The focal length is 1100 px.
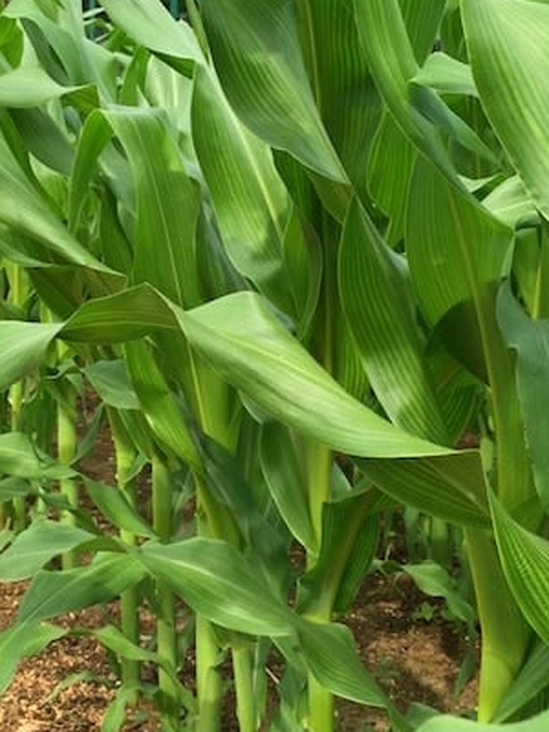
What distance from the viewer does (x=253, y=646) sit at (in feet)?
3.37

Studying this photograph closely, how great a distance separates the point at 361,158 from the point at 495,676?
13.5 inches

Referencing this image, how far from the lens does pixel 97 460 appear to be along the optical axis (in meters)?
2.22

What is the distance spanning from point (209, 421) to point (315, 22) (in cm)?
41

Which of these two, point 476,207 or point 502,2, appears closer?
point 502,2

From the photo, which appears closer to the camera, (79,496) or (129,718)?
(129,718)

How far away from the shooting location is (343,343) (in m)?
0.81

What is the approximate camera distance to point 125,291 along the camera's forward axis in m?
0.70

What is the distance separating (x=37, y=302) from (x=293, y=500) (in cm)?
84

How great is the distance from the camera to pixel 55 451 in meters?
1.97

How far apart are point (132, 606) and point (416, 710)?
20.8 inches

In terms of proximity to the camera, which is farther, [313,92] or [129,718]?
[129,718]

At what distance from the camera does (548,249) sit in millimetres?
758

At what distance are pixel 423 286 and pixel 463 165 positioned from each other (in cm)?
33

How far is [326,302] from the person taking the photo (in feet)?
2.59

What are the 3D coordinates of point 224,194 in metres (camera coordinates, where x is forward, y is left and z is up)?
(0.81, 0.04, 0.13)

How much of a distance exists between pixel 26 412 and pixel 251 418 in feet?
2.37

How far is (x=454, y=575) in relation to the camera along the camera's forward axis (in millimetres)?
1825

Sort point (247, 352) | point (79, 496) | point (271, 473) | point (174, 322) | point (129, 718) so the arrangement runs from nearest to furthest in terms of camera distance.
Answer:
point (247, 352)
point (174, 322)
point (271, 473)
point (129, 718)
point (79, 496)

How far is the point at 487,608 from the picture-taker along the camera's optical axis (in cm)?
70

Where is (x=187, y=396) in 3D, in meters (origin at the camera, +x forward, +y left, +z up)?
(0.99, 0.08, -0.03)

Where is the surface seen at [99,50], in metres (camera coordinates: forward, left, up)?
(1.31, 0.21, 0.38)

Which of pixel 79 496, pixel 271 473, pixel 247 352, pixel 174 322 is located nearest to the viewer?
pixel 247 352
